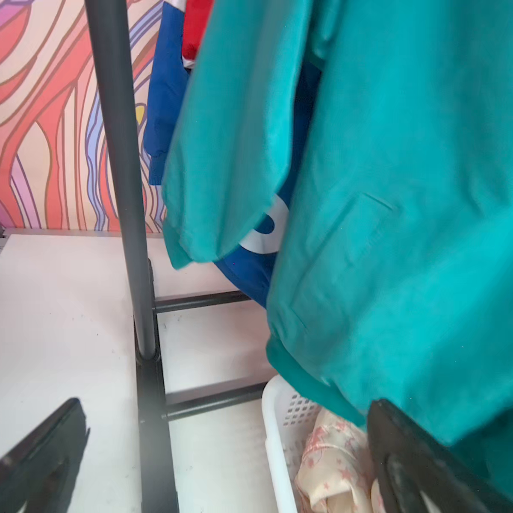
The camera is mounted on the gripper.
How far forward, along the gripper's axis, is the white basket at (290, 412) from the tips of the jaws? 18.2 cm forward.
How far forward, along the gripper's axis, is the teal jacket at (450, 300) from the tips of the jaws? 6.9 cm forward.
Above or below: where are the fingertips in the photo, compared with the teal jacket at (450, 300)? In the photo, the fingertips are below the teal jacket at (450, 300).
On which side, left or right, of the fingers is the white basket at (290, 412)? Hmm, right.
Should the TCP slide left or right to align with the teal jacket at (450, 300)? Looks like right.
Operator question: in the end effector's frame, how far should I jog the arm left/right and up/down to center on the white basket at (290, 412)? It's 8.9 cm right and 25.3 cm down in the gripper's frame.
